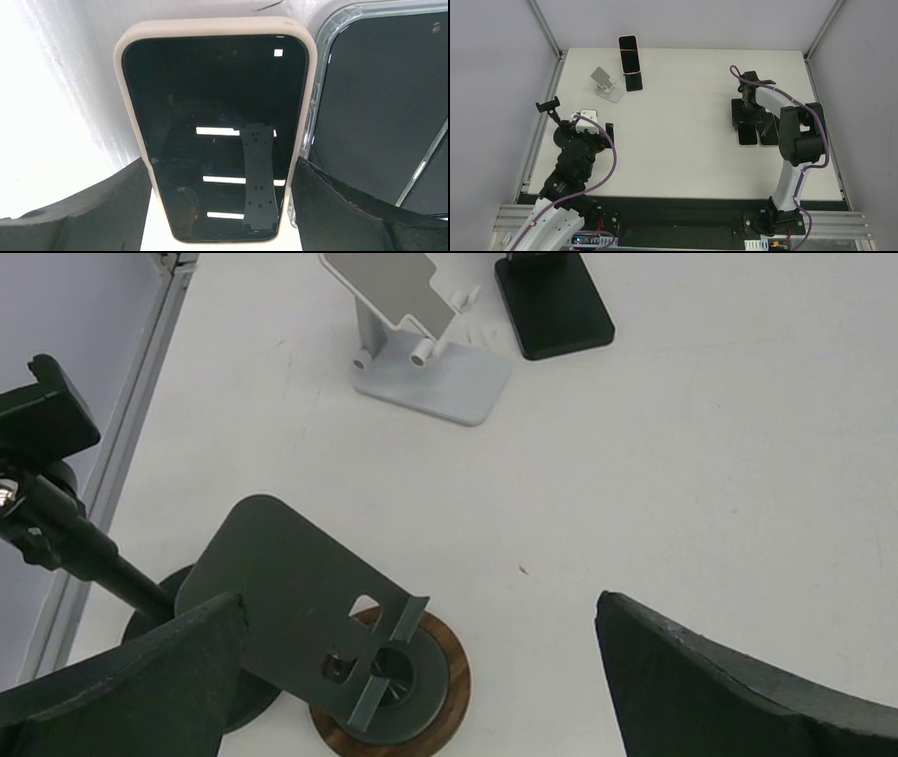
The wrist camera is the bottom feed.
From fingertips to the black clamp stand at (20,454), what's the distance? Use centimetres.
Approximately 18.9 centimetres.
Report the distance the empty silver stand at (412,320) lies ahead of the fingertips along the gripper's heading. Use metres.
Approximately 0.267 metres.
